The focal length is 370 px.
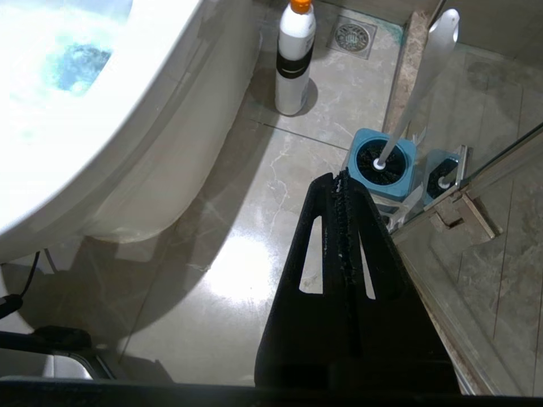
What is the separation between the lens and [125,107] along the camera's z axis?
0.320 m

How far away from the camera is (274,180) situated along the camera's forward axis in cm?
72.5

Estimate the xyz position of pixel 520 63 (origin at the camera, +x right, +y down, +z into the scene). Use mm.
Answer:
(575, -324, 799)

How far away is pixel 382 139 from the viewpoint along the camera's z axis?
57.6 centimetres

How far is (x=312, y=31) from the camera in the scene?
56.9 cm

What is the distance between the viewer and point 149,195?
58.2 centimetres

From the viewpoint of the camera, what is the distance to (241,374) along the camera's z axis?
24.69 inches

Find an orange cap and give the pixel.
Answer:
(301, 5)

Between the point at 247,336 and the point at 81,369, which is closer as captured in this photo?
the point at 81,369

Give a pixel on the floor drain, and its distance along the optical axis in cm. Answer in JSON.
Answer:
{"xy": [355, 37], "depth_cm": 83.0}

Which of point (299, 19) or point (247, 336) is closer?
point (299, 19)

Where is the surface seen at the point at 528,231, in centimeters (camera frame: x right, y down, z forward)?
(50.2, 5.5, 67.8)

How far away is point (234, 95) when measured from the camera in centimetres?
74.4

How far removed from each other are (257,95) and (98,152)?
1.684 ft

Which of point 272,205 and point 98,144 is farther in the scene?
point 272,205

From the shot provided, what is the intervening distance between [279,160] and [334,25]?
0.362 metres

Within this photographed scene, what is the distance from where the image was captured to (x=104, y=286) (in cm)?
66.6

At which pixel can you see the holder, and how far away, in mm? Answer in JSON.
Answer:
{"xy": [384, 189], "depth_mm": 549}

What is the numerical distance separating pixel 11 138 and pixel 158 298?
328mm

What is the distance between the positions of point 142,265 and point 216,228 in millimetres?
145
